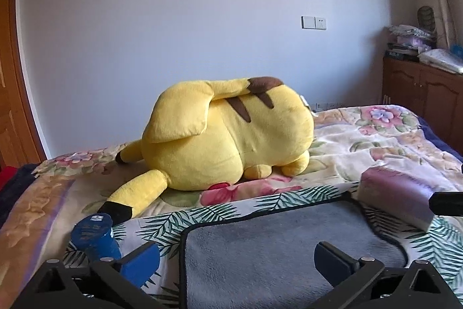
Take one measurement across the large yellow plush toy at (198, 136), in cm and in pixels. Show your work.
Actual span ≈ 23.1 cm
Endpoints: (183, 81), (212, 186)
Span in the image = √((212 − 183)² + (186 − 81)²) = 109 px
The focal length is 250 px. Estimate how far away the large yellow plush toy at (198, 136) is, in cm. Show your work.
Distance from the camera = focal length × actual span ÷ span in the image = 250 × 23.1 ÷ 109 = 53.0 cm
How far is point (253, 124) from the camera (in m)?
0.516
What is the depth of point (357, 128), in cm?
77.6
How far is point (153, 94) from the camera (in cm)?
140.2
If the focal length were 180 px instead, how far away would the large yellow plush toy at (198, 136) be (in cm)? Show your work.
Distance from the camera = focal length × actual span ÷ span in the image = 180 × 23.1 ÷ 109 = 38.1 cm
